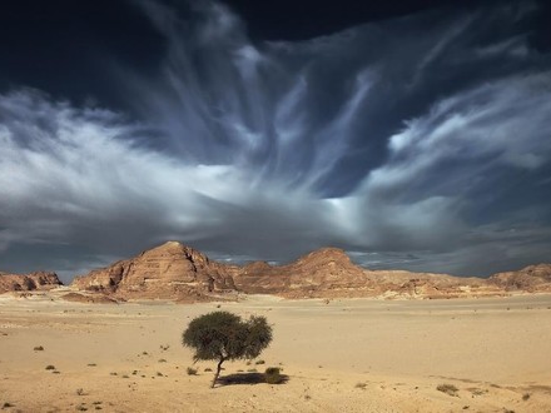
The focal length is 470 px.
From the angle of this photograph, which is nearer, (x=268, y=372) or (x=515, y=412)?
(x=515, y=412)

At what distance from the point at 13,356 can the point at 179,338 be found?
1903cm

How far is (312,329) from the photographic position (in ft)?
194

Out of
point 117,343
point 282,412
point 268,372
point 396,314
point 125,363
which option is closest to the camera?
point 282,412

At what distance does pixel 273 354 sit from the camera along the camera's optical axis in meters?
41.1

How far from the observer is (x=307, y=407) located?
66.5 feet

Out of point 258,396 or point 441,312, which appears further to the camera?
point 441,312

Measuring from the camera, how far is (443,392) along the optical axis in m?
23.6

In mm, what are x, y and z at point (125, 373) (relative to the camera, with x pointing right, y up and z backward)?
(-9208, -10284, -28404)

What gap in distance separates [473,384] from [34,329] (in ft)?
154

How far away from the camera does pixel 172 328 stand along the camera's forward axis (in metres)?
62.6

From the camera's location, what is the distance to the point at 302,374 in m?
30.0

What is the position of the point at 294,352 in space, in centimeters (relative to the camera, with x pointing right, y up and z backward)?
(168, -1307, -4240)

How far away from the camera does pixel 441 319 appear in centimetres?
6428

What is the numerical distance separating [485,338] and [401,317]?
93.7 feet

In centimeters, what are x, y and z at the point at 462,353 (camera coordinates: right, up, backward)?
(1429, -1131, -3731)

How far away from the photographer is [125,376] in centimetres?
2709

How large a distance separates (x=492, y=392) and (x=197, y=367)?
18.1m

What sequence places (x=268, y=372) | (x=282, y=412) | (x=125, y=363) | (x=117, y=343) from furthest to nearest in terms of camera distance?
(x=117, y=343) → (x=125, y=363) → (x=268, y=372) → (x=282, y=412)

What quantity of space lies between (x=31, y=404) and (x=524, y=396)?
21.1 metres

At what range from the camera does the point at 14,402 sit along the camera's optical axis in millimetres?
19057

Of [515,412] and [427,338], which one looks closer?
[515,412]

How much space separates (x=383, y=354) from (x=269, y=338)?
17.3m
